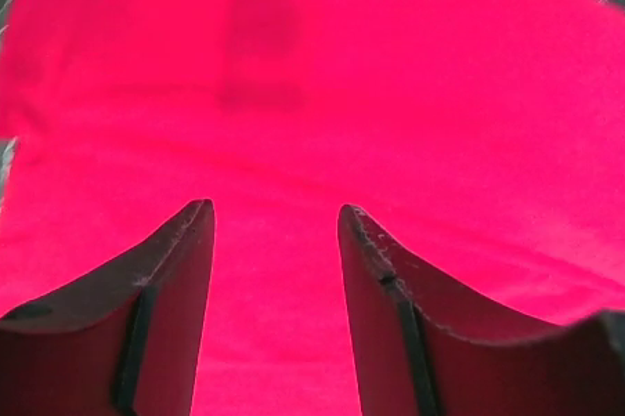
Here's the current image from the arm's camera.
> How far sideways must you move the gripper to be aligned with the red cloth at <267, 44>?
left 4 mm
